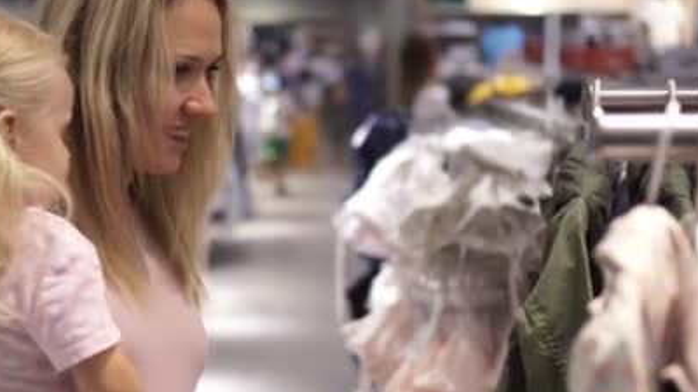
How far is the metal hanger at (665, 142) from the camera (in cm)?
121.9
